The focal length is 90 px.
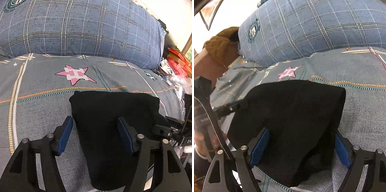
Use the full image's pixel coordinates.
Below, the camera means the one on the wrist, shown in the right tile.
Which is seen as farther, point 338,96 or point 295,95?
point 295,95

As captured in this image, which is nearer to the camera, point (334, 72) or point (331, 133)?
point (331, 133)

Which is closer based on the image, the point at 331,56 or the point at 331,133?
the point at 331,133

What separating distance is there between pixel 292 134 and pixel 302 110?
0.097 ft

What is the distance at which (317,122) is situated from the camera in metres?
0.090

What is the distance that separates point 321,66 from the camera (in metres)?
0.218

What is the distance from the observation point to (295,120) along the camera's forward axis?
104mm

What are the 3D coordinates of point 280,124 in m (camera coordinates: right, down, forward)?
(-0.012, 0.035, 0.109)

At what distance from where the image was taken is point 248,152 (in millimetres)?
63

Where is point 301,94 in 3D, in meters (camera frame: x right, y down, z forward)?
(0.015, -0.003, 0.117)

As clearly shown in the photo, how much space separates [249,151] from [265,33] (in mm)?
516

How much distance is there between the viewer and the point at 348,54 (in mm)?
211

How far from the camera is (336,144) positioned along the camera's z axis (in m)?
0.075

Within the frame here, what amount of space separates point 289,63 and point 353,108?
29.4 centimetres

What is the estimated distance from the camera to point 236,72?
466mm

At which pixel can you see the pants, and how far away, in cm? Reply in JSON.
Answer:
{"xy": [291, 118], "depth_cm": 10.7}

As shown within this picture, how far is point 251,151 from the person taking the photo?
64mm

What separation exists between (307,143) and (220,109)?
0.126m
